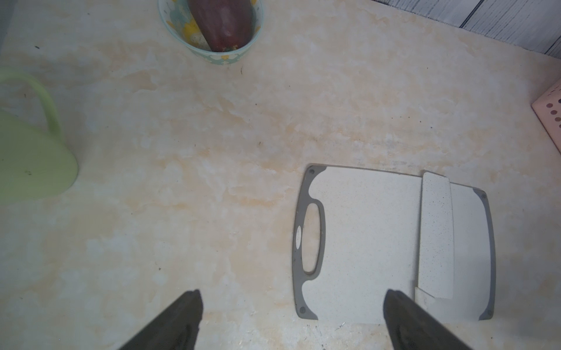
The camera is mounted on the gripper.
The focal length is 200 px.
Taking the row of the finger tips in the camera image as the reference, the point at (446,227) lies above it.
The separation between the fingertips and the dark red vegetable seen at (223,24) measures 0.263 m.
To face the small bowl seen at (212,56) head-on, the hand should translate 0.088 m to the left and 0.108 m up.
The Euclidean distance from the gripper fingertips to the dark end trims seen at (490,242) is 0.424 m.
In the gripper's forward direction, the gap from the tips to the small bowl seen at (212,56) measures 0.214 m.
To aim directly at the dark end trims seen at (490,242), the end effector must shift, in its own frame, down.
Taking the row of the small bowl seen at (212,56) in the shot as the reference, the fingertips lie below it.
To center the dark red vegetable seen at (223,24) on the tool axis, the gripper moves 0.071 m to the left and 0.137 m up.
